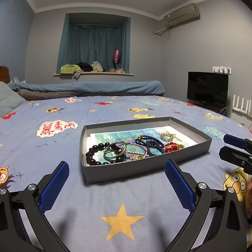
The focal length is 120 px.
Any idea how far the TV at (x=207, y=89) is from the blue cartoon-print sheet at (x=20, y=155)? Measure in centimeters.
185.8
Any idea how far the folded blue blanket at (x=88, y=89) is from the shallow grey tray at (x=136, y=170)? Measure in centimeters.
111.2
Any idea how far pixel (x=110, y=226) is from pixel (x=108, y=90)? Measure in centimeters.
120.5
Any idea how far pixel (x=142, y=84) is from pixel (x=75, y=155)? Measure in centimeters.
122.8
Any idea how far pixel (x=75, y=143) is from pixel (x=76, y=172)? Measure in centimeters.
11.7
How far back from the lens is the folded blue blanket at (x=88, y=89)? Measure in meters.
1.126
